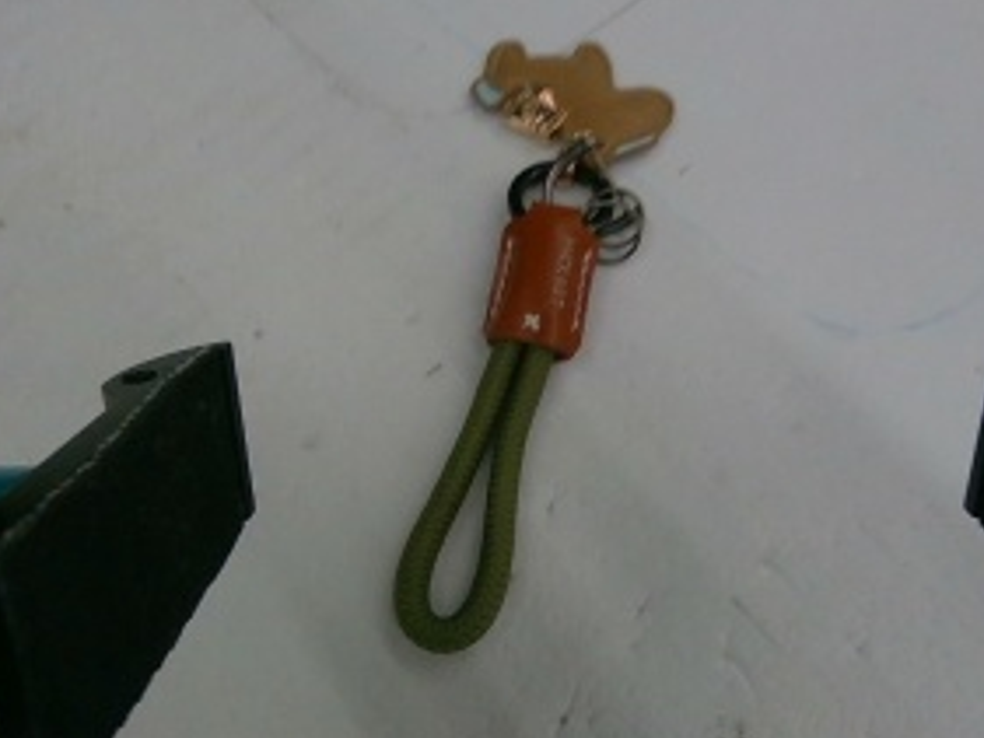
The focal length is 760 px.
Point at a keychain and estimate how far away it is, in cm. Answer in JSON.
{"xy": [558, 99], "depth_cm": 20.9}
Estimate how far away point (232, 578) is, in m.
0.159
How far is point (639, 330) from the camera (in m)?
0.185
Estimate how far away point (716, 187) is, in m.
0.203
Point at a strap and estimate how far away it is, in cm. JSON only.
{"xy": [513, 382], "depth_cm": 17.3}
